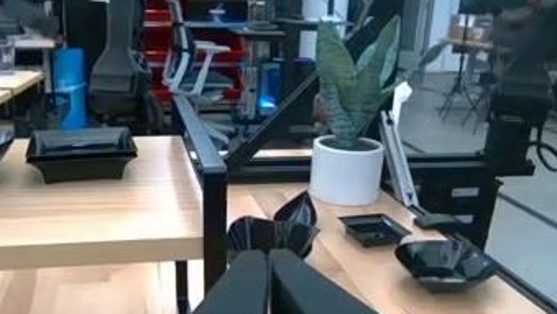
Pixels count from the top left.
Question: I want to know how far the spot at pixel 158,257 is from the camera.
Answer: Its depth is about 24 cm.

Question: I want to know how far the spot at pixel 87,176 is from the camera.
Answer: Its depth is about 30 cm.

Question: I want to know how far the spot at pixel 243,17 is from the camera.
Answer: Its depth is about 362 cm.

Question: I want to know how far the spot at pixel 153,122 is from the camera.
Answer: Its depth is about 71 cm.

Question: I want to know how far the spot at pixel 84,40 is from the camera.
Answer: Its depth is about 358 cm.

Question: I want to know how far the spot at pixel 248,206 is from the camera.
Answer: Its depth is about 69 cm.

